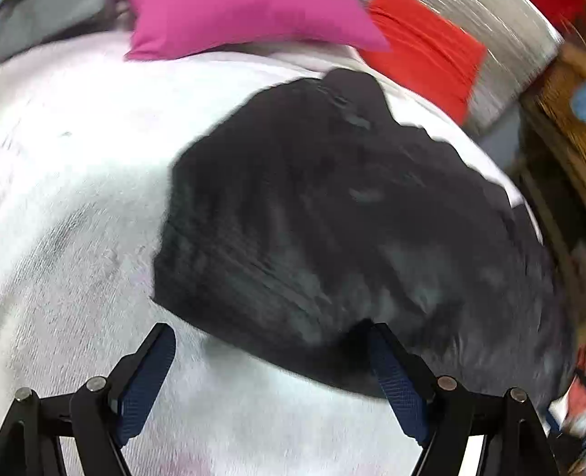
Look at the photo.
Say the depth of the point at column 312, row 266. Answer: Roughly 13.6 centimetres.
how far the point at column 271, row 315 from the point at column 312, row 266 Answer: Roughly 3.2 centimetres.
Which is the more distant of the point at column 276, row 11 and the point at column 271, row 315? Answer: The point at column 276, row 11.
